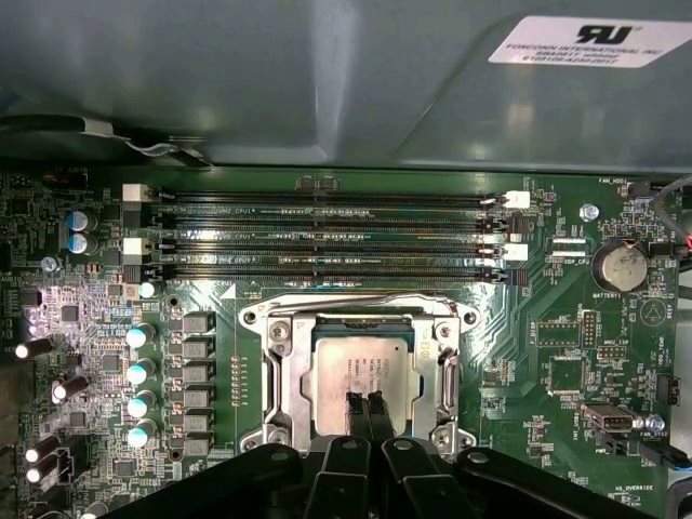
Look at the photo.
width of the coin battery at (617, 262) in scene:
2.3 centimetres
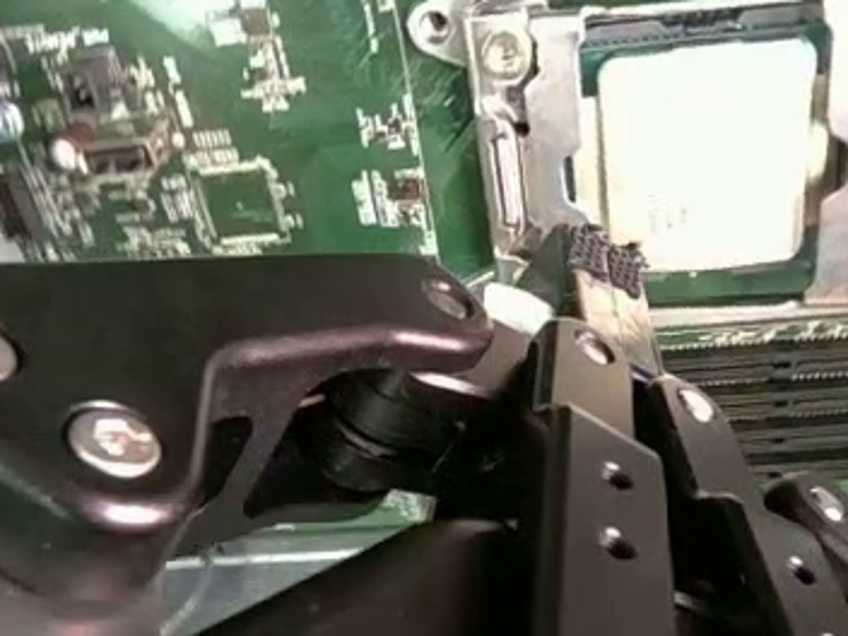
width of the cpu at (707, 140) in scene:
4.1 centimetres
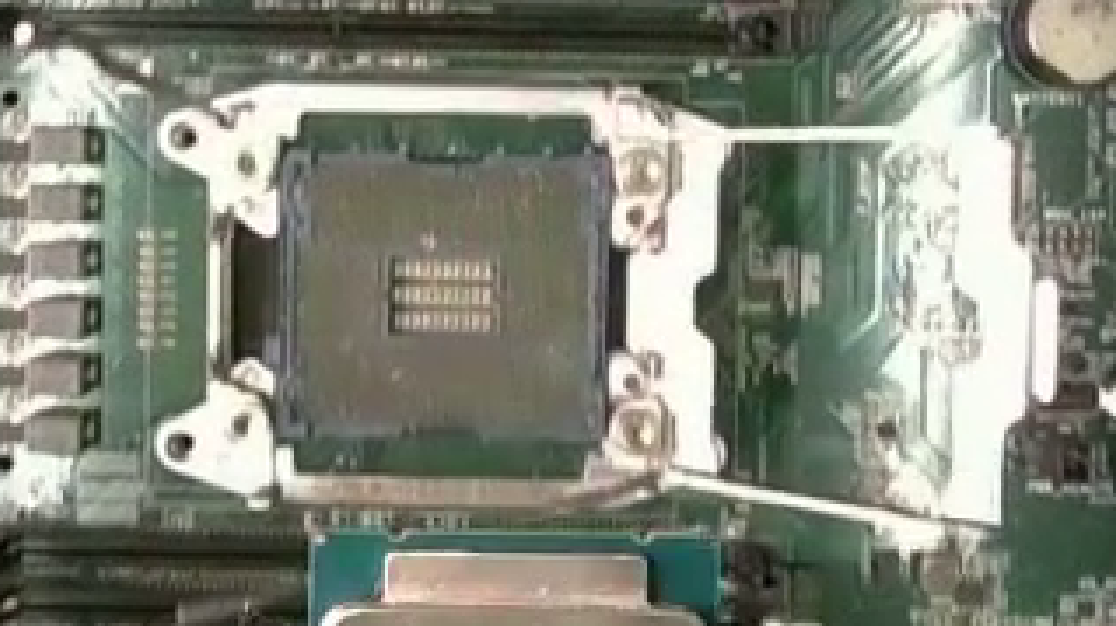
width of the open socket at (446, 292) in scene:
8.6 centimetres
